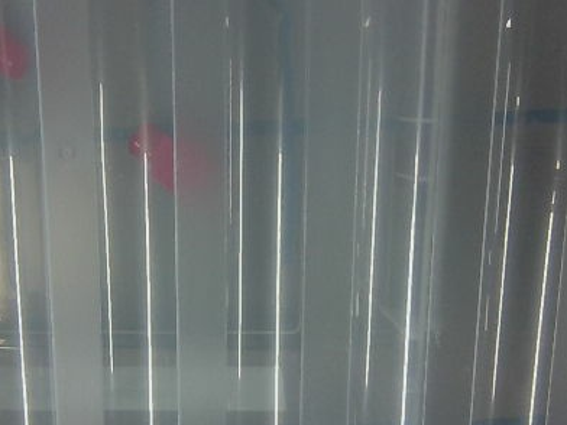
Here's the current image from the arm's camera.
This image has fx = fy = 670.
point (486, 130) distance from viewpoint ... 0.31 meters.
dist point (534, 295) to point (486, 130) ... 0.08 meters.
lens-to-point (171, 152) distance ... 0.31 meters.
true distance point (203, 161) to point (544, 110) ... 0.16 meters.
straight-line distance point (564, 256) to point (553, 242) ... 0.01 meters.
